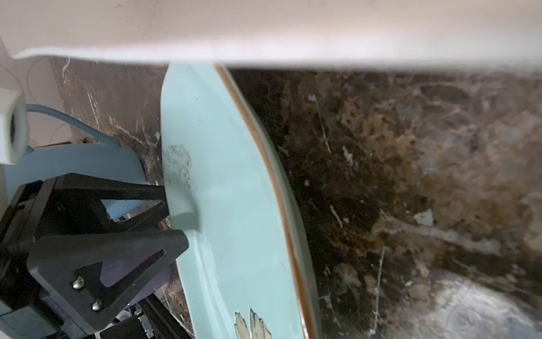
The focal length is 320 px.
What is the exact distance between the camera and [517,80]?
0.073 m

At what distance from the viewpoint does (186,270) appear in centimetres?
26.2

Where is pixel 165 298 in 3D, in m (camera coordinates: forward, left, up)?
(0.419, 0.133, -0.158)

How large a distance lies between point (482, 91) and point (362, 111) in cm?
4.1

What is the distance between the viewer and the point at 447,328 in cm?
10.1

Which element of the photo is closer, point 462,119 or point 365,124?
point 462,119

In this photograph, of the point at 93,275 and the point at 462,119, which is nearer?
the point at 462,119

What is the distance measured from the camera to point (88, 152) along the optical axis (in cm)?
32.7

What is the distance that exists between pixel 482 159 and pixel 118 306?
0.225 meters

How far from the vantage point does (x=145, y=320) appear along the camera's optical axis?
502 mm

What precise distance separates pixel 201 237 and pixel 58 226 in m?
0.090

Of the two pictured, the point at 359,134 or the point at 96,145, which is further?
the point at 96,145

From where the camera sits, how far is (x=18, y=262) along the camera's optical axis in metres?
0.199

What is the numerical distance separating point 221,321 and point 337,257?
13.0cm

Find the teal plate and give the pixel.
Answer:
(238, 233)

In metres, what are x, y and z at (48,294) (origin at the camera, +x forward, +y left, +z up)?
(0.197, 0.126, -0.068)

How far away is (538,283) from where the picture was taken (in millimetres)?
76

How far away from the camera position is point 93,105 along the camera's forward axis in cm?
44.0
